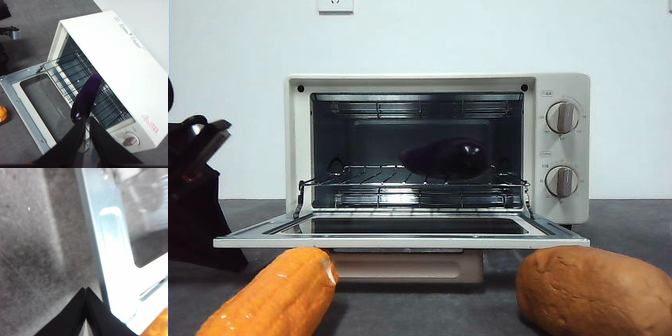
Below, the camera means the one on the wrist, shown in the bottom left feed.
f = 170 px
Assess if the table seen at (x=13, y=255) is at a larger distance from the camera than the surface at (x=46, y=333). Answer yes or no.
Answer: yes
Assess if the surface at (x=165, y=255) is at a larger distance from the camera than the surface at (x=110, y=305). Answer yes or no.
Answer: yes
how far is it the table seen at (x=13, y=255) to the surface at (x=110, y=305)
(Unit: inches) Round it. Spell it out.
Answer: three inches
